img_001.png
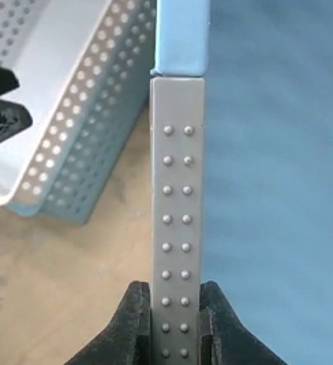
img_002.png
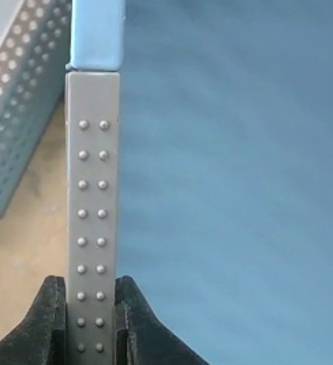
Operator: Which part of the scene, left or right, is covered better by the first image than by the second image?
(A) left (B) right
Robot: A
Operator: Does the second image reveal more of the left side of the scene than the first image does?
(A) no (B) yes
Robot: A
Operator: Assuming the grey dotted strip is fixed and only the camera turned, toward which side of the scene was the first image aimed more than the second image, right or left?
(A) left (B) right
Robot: A
